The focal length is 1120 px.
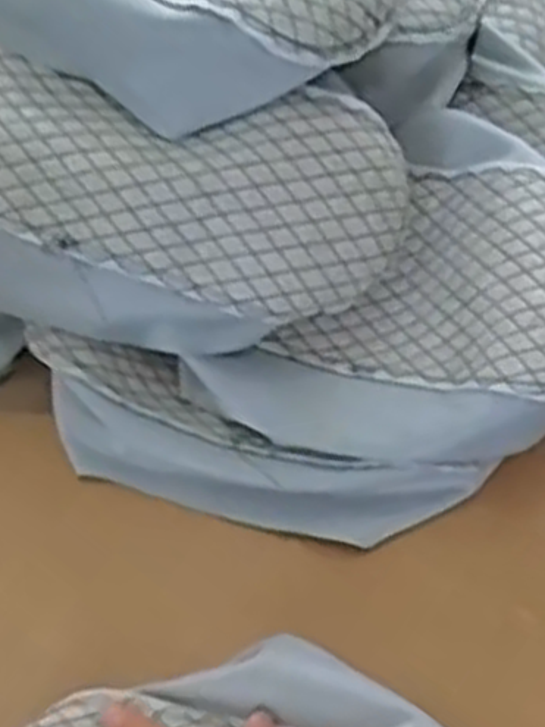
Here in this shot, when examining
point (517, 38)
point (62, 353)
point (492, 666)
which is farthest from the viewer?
point (517, 38)

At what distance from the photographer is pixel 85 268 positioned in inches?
25.90

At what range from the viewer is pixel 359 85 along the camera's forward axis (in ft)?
2.34

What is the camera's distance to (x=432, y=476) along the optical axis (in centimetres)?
65.8

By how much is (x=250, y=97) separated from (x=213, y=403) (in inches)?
7.31

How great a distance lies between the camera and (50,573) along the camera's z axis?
0.69 metres

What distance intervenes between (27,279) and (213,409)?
0.14 m

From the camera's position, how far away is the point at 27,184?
2.167 ft

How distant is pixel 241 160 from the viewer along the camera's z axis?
654mm

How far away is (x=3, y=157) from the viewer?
66.4 centimetres

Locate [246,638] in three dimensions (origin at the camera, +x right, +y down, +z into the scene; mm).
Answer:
(-15, 160, 646)

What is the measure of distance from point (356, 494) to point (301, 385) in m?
0.08

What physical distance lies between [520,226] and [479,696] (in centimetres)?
27.4

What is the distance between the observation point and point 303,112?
66.9 cm

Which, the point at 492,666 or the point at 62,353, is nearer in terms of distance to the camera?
the point at 492,666

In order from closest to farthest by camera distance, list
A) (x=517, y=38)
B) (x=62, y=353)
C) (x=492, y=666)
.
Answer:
(x=492, y=666) < (x=62, y=353) < (x=517, y=38)

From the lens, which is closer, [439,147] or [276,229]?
[276,229]

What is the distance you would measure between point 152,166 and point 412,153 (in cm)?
18.5

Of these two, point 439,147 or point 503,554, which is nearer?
point 503,554

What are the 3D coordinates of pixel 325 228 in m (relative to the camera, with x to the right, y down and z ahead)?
(0.031, -0.078, 0.657)

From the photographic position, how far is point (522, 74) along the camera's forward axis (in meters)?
0.77

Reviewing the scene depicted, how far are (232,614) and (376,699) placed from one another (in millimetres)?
102

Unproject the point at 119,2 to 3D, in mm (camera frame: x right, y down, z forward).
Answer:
(-85, -203, 653)
